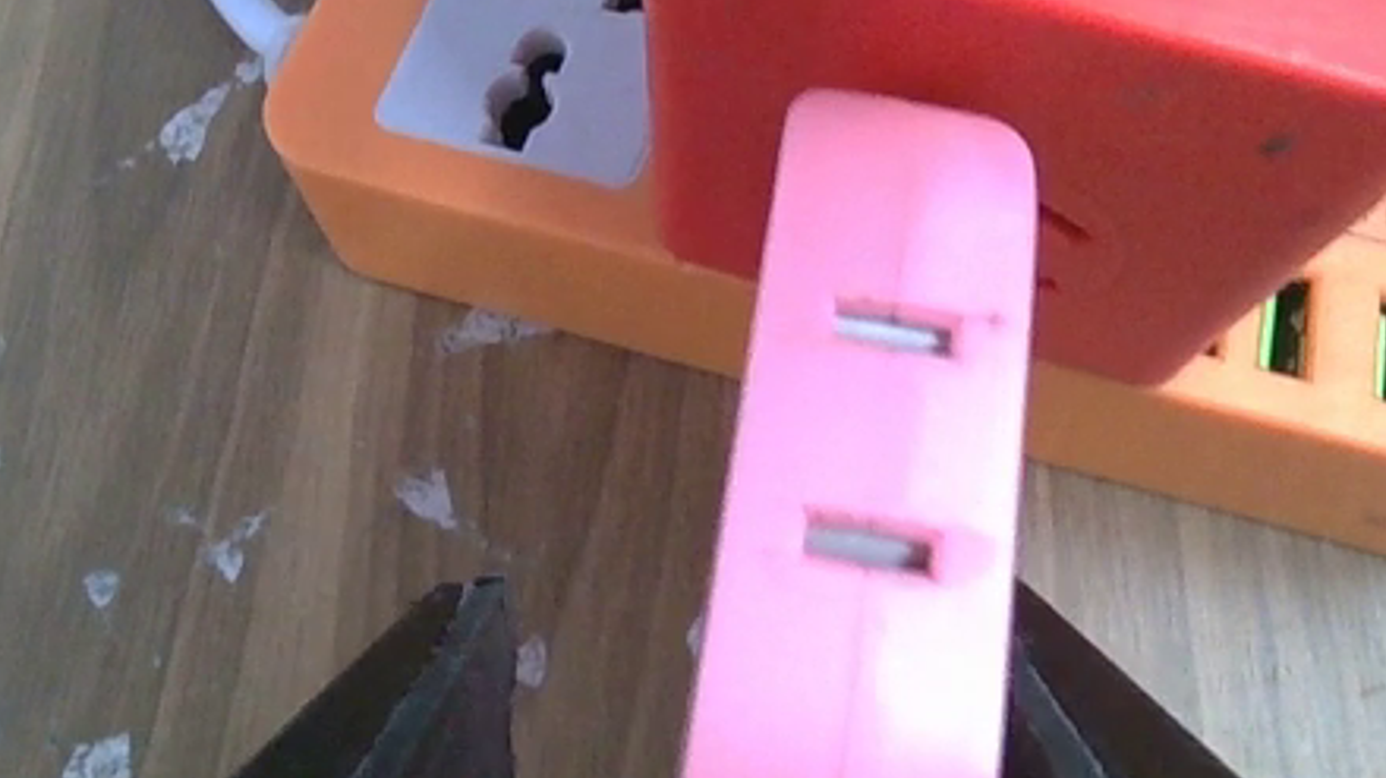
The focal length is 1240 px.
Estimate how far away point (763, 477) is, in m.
0.081
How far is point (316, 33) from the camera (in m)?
0.154
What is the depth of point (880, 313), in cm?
8.5
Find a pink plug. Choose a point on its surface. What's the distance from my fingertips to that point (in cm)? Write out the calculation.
Where the fingertips would meet: at (729, 658), depth ~ 9.5 cm
Pink plug: at (845, 707), depth ~ 7.2 cm
Forward = object depth - fingertip depth = 7.2 - 9.5 = -2.3 cm
Right of the fingertips ~ 0.7 cm
Down from the fingertips ~ -0.5 cm
Total distance = sqrt(forward**2 + right**2 + down**2) = sqrt((-2.3)**2 + 0.7**2 + (-0.5)**2) = 2.5 cm
